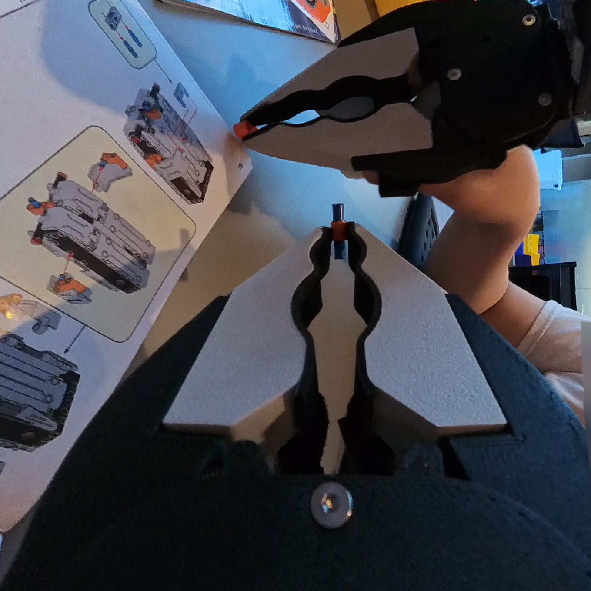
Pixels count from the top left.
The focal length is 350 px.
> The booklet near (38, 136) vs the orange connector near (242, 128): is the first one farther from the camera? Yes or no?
No.
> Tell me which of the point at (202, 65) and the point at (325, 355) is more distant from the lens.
The point at (325, 355).
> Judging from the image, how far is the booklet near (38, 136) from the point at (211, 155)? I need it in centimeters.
Around 7.6 centimetres.
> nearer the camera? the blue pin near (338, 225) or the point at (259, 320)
The point at (259, 320).
